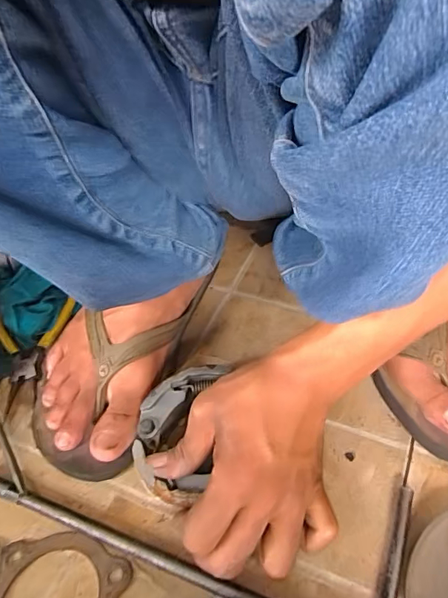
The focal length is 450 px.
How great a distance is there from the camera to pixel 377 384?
1.200 ft

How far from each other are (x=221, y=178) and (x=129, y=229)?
0.08m

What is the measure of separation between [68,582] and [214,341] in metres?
0.20

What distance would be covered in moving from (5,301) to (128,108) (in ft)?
0.78

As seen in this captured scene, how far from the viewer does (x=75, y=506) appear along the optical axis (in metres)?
0.35

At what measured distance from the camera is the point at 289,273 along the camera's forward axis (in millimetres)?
305

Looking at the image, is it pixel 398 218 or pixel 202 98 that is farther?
pixel 202 98

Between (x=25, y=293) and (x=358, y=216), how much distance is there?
0.36 meters

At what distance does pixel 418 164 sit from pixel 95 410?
0.33 meters

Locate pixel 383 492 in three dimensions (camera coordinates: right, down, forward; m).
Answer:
(0.117, 0.139, 0.319)

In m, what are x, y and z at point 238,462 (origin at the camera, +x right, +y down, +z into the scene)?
(0.011, 0.097, 0.276)

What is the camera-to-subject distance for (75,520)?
33.2 cm

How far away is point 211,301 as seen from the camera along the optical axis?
0.46 m

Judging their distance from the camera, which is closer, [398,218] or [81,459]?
[398,218]

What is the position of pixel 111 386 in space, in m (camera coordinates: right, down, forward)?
(-0.085, 0.067, 0.370)

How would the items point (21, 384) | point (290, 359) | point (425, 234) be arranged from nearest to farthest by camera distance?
point (425, 234)
point (290, 359)
point (21, 384)

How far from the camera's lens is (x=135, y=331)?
37.6 cm

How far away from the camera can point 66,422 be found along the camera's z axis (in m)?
0.37

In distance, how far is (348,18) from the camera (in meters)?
0.08

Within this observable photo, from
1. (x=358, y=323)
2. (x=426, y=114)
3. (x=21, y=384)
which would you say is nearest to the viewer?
(x=426, y=114)

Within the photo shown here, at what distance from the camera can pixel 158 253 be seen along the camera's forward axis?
12.89 inches

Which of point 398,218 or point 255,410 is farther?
point 255,410

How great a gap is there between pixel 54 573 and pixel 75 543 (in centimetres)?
2.0
